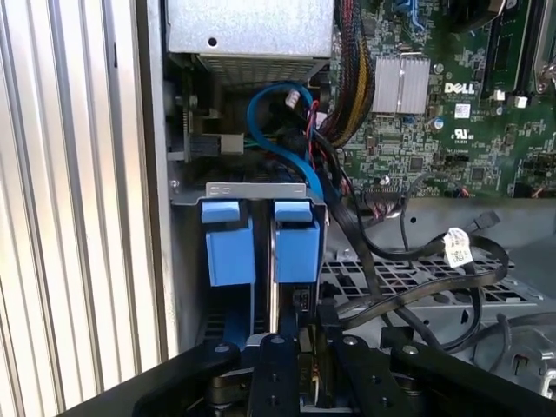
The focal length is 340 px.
<question>Who's closer to the camera, the case wall near column 156, row 174 or the disk near column 297, row 248?</question>
<answer>The case wall</answer>
<question>Of point column 192, row 115 and point column 514, row 74, which has the smaller depth?</question>
<answer>Point column 192, row 115</answer>
<question>How far away does point column 261, row 69 sit from the point where this was shot?</question>
<answer>6.0 inches</answer>
